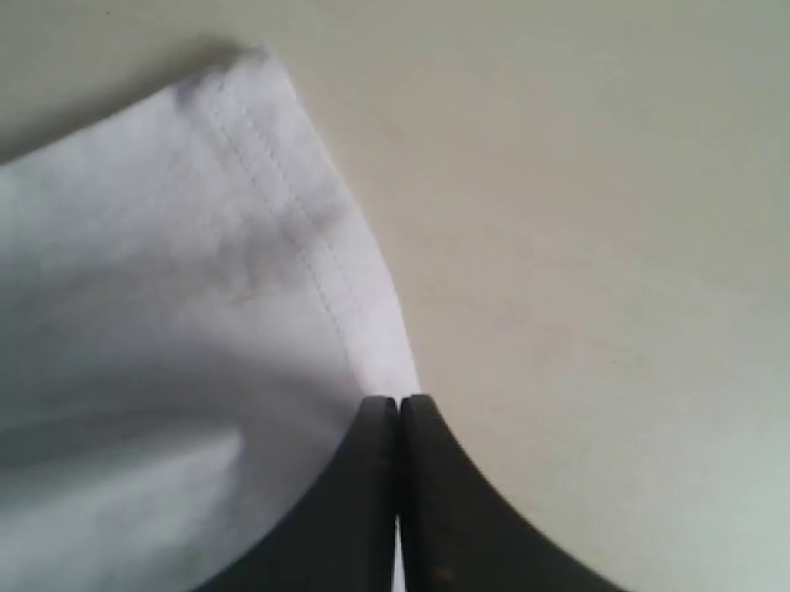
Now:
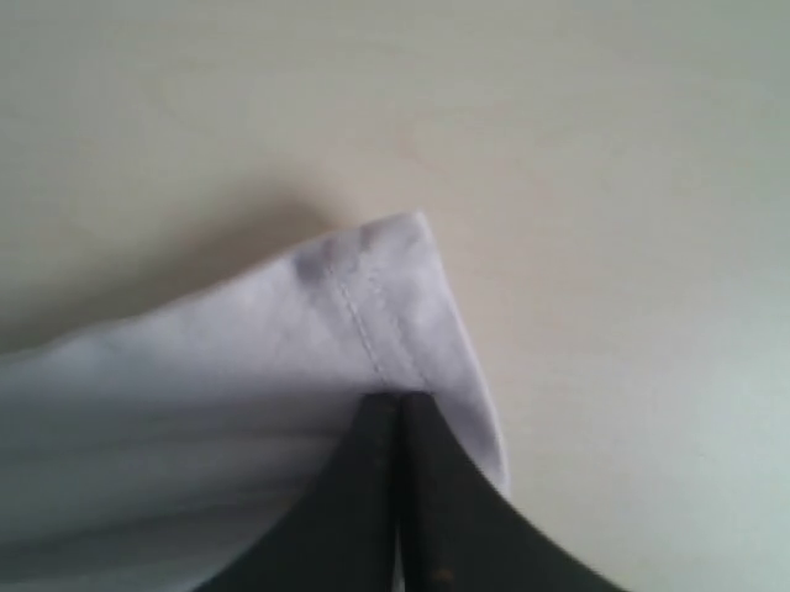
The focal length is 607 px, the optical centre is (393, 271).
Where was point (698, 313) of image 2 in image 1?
out of view
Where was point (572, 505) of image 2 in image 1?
[749, 418]
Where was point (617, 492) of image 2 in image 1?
[785, 416]
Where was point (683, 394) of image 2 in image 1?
out of view
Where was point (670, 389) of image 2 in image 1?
out of view
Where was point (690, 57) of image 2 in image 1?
out of view
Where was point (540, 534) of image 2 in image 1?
on the gripper
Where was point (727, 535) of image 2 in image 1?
out of view
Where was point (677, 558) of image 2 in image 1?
out of view
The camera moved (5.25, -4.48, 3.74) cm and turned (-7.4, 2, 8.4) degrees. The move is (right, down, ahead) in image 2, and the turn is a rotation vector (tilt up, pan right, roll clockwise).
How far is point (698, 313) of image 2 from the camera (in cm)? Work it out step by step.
Same point in image 1: out of view, so can't triangulate
Depth by eye ≈ 13.3 cm
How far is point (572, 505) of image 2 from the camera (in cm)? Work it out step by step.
Same point in image 1: (749, 418)
Lens distortion: small
Without the rotation = (749, 418) rotated by (7.4, -2, -8.4) degrees = (727, 286)
Disparity in y = 286 − 505 = -219 px
Pixels from centre = 286 − 271 = 15 px
Depth = (focal length × move down − pixels from centre × move ahead) ÷ disparity = (607 × (-4.48) − 15 × 3.74) ÷ (-219) = (-2719.36 − 56.1) ÷ (-219) = -2775.46 ÷ (-219) = 12.7 cm
